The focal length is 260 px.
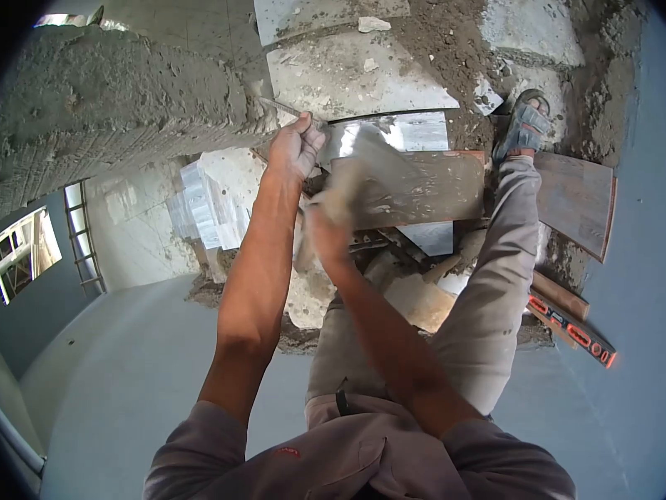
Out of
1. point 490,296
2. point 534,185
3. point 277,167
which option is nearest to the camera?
point 277,167

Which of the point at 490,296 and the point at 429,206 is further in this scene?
the point at 429,206

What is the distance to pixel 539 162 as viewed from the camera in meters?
0.651

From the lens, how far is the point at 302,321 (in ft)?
4.470

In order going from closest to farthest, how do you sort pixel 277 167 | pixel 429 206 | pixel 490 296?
1. pixel 277 167
2. pixel 490 296
3. pixel 429 206

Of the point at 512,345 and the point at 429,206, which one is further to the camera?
the point at 429,206

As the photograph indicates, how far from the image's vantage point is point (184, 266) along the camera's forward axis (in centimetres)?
290.4

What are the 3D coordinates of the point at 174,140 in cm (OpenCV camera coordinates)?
(-19.9, -13.7, 25.2)

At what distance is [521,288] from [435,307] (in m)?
0.599

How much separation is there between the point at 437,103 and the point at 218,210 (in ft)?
3.076

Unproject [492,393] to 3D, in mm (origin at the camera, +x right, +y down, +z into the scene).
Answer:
(271, 248, 326)

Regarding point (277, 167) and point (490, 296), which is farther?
point (490, 296)

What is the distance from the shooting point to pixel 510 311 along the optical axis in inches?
13.22

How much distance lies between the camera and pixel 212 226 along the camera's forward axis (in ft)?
3.542

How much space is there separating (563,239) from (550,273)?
17.4cm

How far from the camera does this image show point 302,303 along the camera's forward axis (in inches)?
51.68

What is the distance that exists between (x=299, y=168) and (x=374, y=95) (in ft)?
0.887

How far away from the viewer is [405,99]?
0.455 m

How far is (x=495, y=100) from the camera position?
489 mm

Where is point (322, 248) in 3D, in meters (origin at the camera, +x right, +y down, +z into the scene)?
(-0.015, -0.002, 0.379)

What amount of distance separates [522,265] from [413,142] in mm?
390

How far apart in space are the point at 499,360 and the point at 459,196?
17.13 inches

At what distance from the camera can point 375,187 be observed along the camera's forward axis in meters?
0.609
